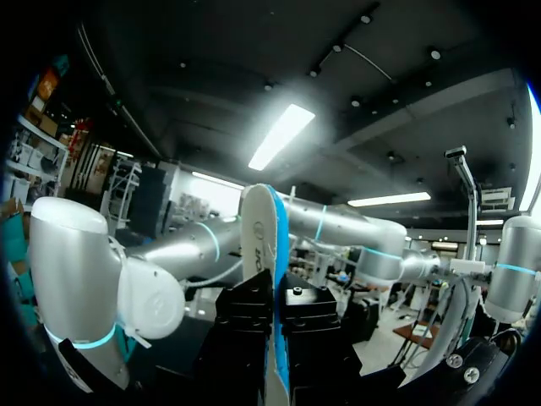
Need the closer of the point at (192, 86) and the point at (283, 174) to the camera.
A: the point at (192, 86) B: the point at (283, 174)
A

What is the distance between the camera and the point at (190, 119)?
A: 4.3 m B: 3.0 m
B

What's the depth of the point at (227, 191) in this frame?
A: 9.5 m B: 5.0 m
B

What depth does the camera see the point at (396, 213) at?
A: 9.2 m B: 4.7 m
B

